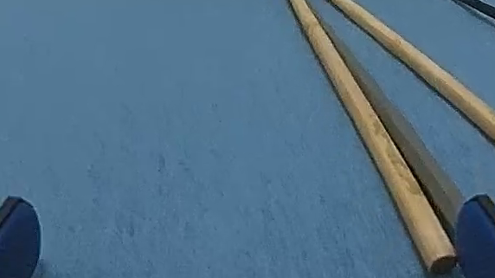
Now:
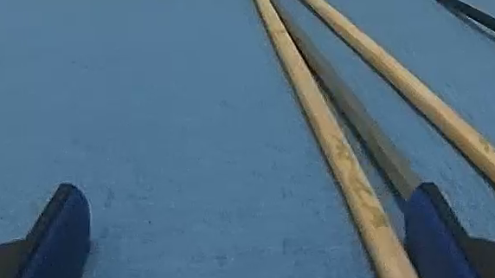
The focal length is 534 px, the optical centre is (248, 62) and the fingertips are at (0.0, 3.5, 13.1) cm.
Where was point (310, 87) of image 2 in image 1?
[343, 72]
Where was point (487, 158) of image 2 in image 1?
out of view
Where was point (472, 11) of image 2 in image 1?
[481, 5]
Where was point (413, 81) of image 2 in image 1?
[429, 65]
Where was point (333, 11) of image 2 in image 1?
[354, 5]
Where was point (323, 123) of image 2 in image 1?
[358, 104]
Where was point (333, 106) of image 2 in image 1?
[361, 89]
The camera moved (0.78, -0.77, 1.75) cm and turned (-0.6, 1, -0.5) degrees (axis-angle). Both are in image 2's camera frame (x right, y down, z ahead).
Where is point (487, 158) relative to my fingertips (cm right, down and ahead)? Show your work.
Same point in image 1: out of view, so can't triangulate
Depth by eye ≈ 14.0 cm
Right of the camera ≈ 6.8 cm
Down from the camera ≈ 2.7 cm
Offset = (right, down, depth) − fingertips = (6.8, 2.7, 14.0) − (0.0, 3.5, 13.1) = (6.8, -0.8, 0.9) cm
Would closing now pinch that exact spot? no
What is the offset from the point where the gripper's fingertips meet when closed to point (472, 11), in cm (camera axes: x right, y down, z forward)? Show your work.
Same point in image 1: (481, 5)
Lens distortion: too large to triangulate
Depth by eye ≈ 25.2 cm
Right of the camera ≈ 11.3 cm
Down from the camera ≈ -2.6 cm
Offset = (right, down, depth) − fingertips = (11.3, -2.6, 25.2) − (0.0, 3.5, 13.1) = (11.3, -6.1, 12.1) cm
Would closing now pinch that exact spot? no
